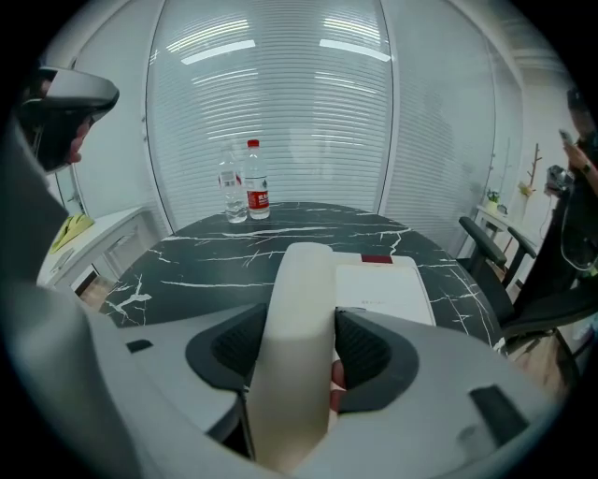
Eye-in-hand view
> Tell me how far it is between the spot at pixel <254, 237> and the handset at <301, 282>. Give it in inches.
9.5 in
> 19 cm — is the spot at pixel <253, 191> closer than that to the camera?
nope
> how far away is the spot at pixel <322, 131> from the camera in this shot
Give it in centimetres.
45.8 cm
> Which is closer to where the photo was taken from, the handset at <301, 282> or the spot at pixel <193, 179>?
the handset at <301, 282>
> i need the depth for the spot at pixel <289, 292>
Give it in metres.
0.110 m
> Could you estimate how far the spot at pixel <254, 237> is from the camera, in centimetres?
32.7 cm
